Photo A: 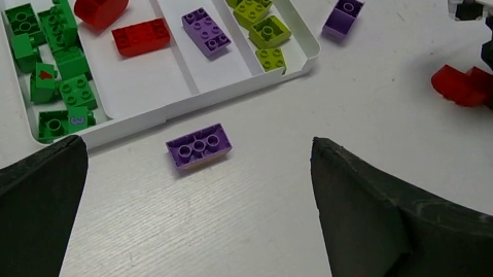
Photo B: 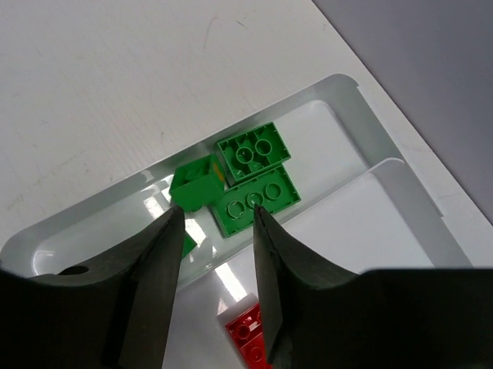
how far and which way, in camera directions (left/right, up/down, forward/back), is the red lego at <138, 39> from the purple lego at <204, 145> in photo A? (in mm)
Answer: 79 left, 120 up and 51 forward
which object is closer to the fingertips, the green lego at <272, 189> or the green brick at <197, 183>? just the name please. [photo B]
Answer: green brick
